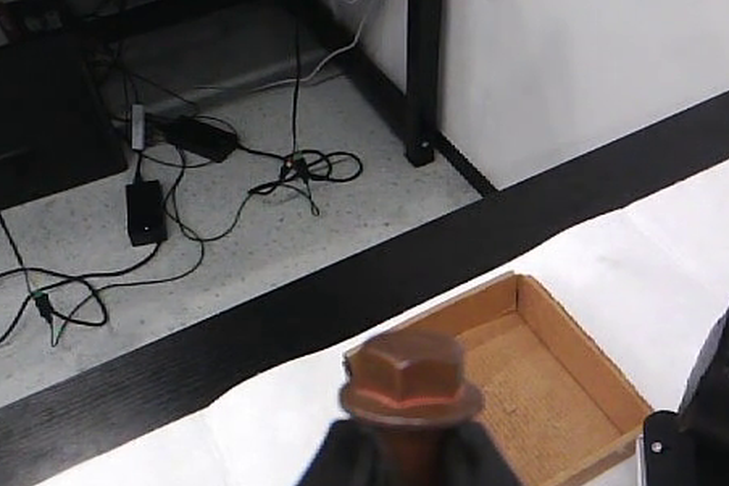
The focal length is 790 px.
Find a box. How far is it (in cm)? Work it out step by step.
Position in the image: (563, 414)
Opposite edges: (465, 294), (606, 469)
Apparent span = sqrt((606 - 465)^2 + (469 - 294)^2) = 225 px
Real span ≈ 15.9 cm
Distance = focal length * real span / apparent span = 790 * 15.9 / 225 = 55.8 cm
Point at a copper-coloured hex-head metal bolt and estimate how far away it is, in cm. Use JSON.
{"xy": [410, 389], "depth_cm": 10.5}
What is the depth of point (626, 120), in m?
1.204
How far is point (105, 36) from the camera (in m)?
2.078
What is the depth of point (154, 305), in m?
1.550
